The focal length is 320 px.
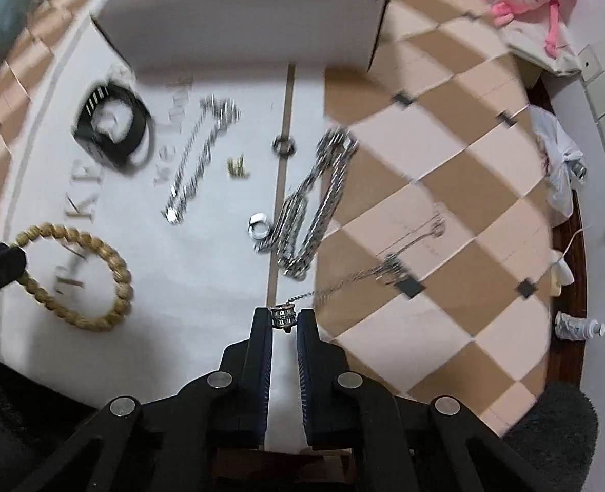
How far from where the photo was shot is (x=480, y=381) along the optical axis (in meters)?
0.17

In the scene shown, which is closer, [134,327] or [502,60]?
[134,327]

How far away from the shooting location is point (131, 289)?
0.586ft

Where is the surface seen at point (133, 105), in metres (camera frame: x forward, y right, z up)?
(0.181, -0.116, 0.097)

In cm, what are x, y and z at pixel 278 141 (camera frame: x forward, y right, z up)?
(19.5, -1.5, 6.7)

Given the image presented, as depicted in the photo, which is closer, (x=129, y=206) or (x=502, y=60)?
(x=129, y=206)

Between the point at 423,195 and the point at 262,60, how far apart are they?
15.1cm

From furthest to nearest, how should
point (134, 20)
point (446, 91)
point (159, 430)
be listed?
point (446, 91), point (134, 20), point (159, 430)

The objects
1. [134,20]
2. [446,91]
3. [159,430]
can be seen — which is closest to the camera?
[159,430]

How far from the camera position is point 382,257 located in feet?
0.60

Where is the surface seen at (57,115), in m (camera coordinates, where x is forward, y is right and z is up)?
(0.202, -0.218, 0.116)

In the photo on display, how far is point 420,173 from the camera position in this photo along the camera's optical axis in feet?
0.63

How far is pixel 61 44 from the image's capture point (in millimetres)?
220

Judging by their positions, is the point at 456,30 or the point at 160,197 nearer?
the point at 160,197

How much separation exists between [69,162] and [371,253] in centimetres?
23.5

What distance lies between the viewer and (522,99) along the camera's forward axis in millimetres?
202

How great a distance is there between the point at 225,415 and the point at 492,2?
0.96 meters

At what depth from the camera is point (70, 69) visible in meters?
0.21

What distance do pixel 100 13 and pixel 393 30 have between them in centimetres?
22.7

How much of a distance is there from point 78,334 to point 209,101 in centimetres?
18.9

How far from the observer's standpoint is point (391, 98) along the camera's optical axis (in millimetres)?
200

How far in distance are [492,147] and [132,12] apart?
0.27 metres

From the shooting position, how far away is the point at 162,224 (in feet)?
0.61
